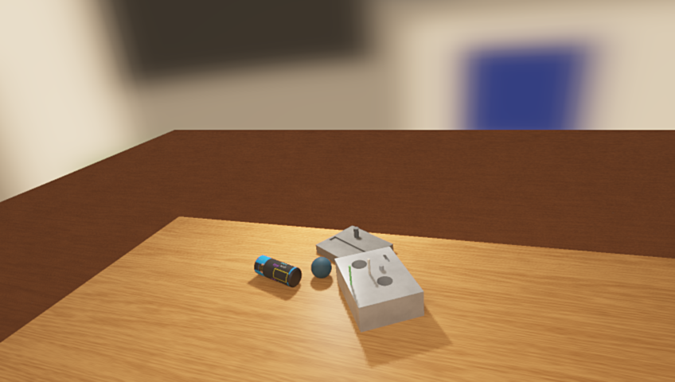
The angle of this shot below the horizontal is 23°.
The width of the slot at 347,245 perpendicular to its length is 2.6 cm.
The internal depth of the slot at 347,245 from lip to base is 0.6 cm.
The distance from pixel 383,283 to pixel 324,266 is 17.1 cm.
